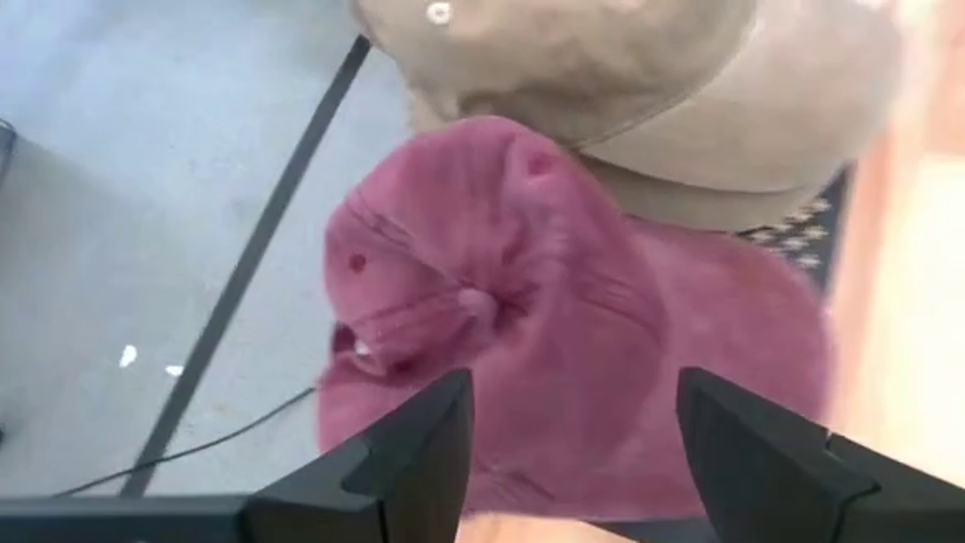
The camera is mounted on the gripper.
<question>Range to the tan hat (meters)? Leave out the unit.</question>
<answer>0.232</answer>
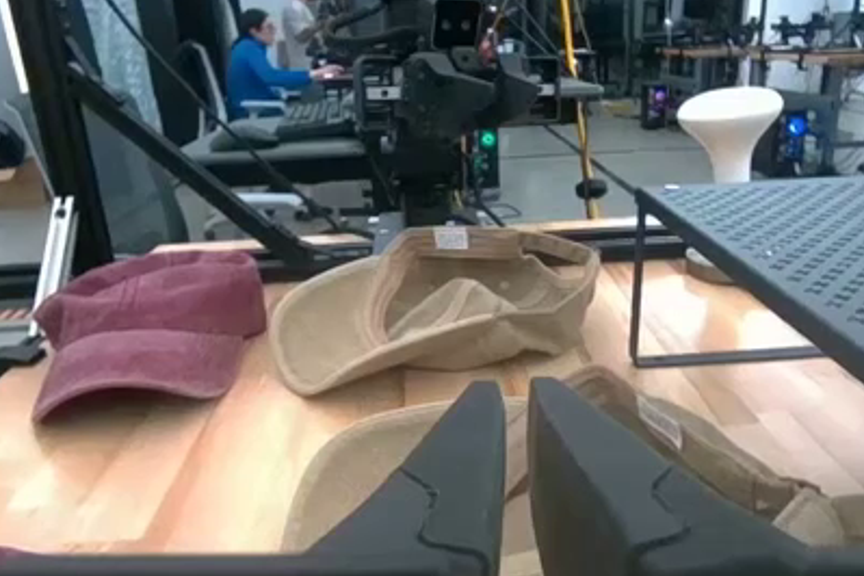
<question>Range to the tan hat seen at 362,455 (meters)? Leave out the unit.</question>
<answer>0.373</answer>
